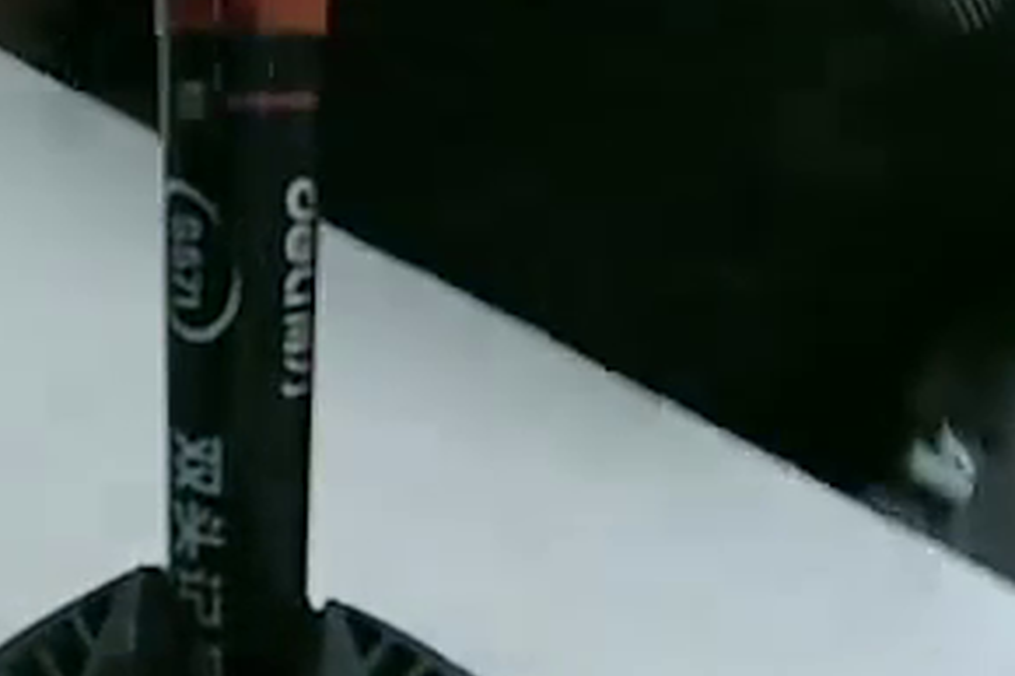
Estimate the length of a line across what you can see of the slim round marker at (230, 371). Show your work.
Real size ~ 1.2 cm
Edges: (166, 371), (313, 371)
Size in pixels = 313 - 166 = 147 px
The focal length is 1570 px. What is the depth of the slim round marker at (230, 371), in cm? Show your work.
Depth = focal length * real size / size in pixels = 1570 * 1.2 / 147 = 12.8 cm
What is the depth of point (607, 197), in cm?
64.4
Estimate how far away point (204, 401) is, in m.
0.129
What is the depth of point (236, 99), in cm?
12.3
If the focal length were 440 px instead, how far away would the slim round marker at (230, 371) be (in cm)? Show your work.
Depth = focal length * real size / size in pixels = 440 * 1.2 / 147 = 3.6 cm
